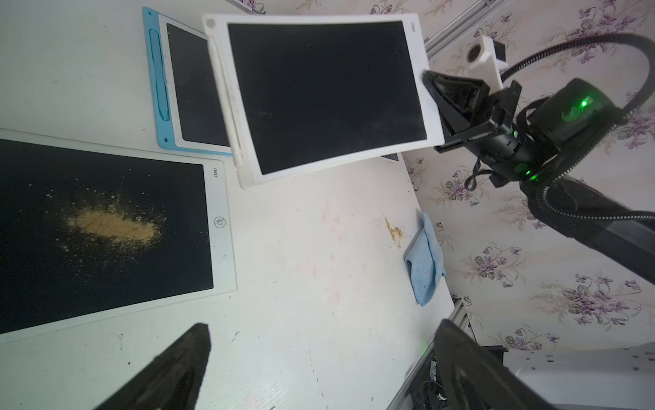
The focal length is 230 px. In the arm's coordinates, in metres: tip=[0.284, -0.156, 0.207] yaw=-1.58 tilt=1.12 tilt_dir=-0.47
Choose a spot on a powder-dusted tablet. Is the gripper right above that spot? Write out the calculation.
Powder-dusted tablet: pixel (106, 280)
Going straight down, the gripper lands at: (187, 329)
Error right in the picture ≈ -0.071 m
Error up in the picture ≈ 0.035 m
Picture right, in the arm's axes = (cos(yaw), sin(yaw)) = (cos(-1.58), sin(-1.58)) = (-0.009, -1.000)
Picture up, in the arm's axes = (-sin(yaw), cos(yaw)) = (1.000, -0.009)
Move = error right × picture right + error up × picture up = -0.071 × (-0.009, -1.000) + 0.035 × (1.000, -0.009) = (0.036, 0.071) m
Goal = tip + move = (0.284, -0.156) + (0.036, 0.071) = (0.320, -0.085) m
Distance to move = √(0.036² + 0.071²) = 0.080 m
Lined up (within 0.02 m)? 0.080 ≥ 0.02, so no
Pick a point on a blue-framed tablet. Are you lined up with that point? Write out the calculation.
Blue-framed tablet: pixel (156, 81)
Going straight down, the gripper lands at: (187, 329)
Error right in the picture ≈ -0.096 m
Error up in the picture ≈ 0.249 m
Picture right, in the arm's axes = (cos(yaw), sin(yaw)) = (cos(-1.58), sin(-1.58)) = (-0.009, -1.000)
Picture up, in the arm's axes = (-sin(yaw), cos(yaw)) = (1.000, -0.009)
Move = error right × picture right + error up × picture up = -0.096 × (-0.009, -1.000) + 0.249 × (1.000, -0.009) = (0.250, 0.094) m
Goal = tip + move = (0.284, -0.156) + (0.250, 0.094) = (0.534, -0.062) m
Distance to move = √(0.250² + 0.094²) = 0.267 m
Lined up (within 0.02 m)? 0.267 ≥ 0.02, so no
